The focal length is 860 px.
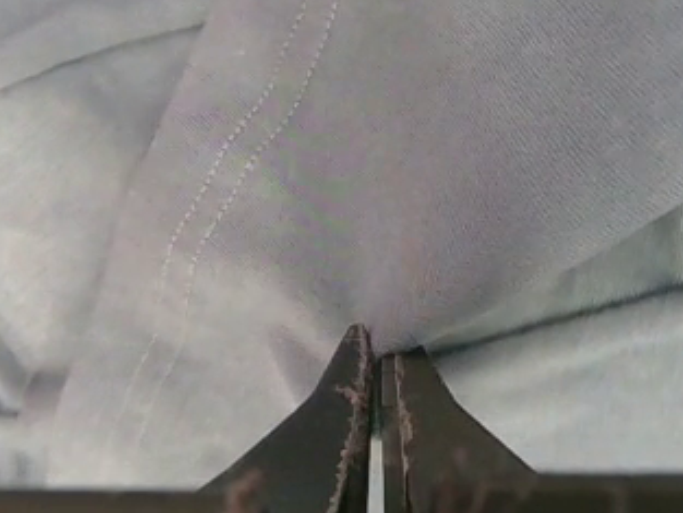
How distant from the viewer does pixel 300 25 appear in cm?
15.8

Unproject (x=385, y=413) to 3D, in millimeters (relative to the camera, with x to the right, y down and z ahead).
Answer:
(6, 20, 108)

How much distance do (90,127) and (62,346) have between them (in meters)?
0.06

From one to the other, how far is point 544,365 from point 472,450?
92 mm

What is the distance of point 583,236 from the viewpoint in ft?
0.46

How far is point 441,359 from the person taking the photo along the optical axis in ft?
0.60

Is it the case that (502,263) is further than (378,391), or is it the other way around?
(502,263)

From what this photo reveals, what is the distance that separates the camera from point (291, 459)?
90 millimetres

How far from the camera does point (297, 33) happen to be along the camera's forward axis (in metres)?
0.16

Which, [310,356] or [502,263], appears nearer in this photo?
[502,263]

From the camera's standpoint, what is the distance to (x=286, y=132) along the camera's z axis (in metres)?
0.17

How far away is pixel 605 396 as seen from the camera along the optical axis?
0.18m

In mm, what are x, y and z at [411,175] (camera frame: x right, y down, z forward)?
(13, -14, 153)

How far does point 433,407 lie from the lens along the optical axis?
10.6 centimetres

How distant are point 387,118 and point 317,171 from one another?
1.8cm

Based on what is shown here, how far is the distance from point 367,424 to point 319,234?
0.07 m

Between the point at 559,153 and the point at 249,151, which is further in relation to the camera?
the point at 249,151

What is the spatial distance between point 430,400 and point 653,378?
82mm

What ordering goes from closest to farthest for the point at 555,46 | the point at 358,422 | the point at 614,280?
1. the point at 358,422
2. the point at 555,46
3. the point at 614,280

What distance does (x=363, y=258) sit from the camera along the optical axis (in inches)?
6.36

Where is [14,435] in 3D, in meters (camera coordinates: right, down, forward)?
(-0.083, 0.045, 0.224)

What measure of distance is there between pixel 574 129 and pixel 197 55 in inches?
3.02

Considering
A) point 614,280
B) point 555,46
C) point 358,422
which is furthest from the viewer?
point 614,280
